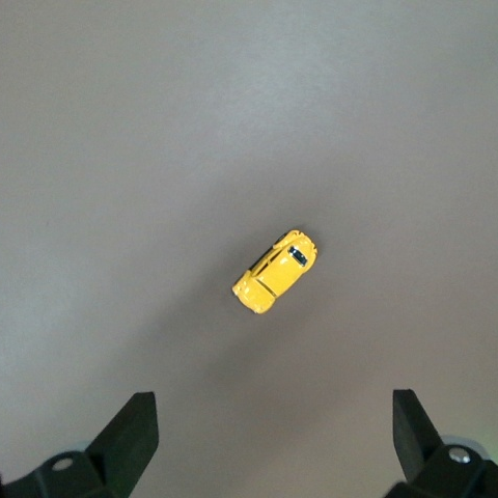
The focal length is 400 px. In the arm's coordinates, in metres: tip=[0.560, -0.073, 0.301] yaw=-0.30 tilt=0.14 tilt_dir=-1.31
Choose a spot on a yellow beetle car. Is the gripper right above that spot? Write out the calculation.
Yellow beetle car: at (291, 258)
Spot straight below the gripper: (270, 238)
Gap right in the picture ≈ 0.022 m
Gap up in the picture ≈ -0.018 m
Picture right, in the arm's axes = (cos(yaw), sin(yaw)) = (cos(-0.30), sin(-0.30)) = (0.955, -0.296)
Picture up, in the arm's axes = (-sin(yaw), cos(yaw)) = (0.296, 0.955)
Move = gap right × picture right + gap up × picture up = 0.022 × (0.955, -0.296) + (-0.018) × (0.296, 0.955) = (0.016, -0.024) m
Target = tip + move = (0.560, -0.073) + (0.016, -0.024) = (0.576, -0.097) m
Distance to move = √(0.016² + (-0.024)²) = 0.029 m
Lined up (within 0.02 m)? 0.029 ≥ 0.02, so no
